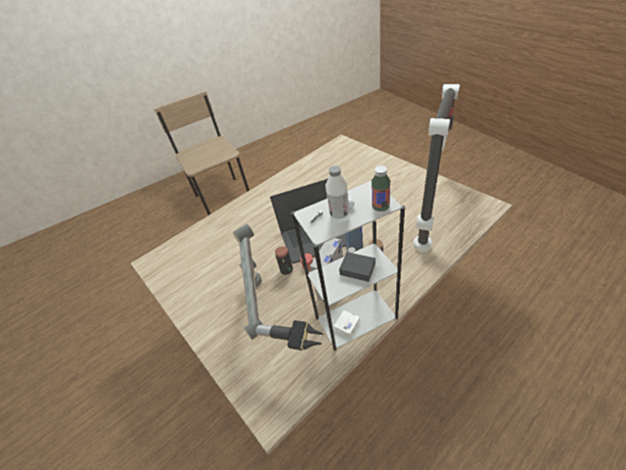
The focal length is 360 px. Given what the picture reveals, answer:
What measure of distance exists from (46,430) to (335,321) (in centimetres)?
176.3

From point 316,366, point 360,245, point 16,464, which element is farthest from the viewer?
point 16,464

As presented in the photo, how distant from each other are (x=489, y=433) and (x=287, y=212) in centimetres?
139.8

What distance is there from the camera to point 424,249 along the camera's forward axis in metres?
1.596

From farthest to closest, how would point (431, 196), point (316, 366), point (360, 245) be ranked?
point (360, 245) > point (431, 196) > point (316, 366)

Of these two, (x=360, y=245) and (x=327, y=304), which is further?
(x=360, y=245)

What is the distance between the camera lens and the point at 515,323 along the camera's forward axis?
199.9 cm

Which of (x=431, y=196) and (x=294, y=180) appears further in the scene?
(x=294, y=180)

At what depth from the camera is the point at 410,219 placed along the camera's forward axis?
177.3 centimetres

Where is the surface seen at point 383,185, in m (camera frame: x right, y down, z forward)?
(0.186, -0.130, 0.936)

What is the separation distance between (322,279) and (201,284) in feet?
2.734

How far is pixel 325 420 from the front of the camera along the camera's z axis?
1775 millimetres

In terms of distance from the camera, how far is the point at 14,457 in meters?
1.850

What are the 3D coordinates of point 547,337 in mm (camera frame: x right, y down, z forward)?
(1263, 551, 1921)

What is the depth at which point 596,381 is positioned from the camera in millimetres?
1736

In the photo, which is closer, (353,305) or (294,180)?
(353,305)

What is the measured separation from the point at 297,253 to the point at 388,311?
517mm

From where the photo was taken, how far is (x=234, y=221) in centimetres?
194.4

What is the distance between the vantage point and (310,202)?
179.0 cm

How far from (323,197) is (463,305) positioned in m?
1.090

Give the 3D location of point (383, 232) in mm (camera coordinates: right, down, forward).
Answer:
(345, -12, 1736)

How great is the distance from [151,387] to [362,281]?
1541 millimetres

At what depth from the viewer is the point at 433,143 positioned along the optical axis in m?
1.356
